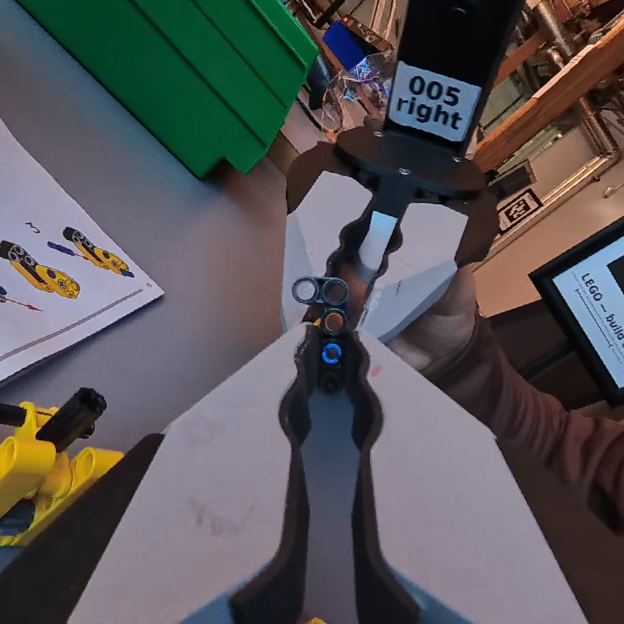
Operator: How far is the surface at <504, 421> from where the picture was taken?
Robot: 373 mm
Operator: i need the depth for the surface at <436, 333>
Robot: 297 mm
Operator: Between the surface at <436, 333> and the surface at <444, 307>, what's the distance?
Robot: 20 mm
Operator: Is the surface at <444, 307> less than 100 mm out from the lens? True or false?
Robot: False
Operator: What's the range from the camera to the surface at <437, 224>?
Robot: 217 mm
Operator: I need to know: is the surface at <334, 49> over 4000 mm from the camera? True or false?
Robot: False
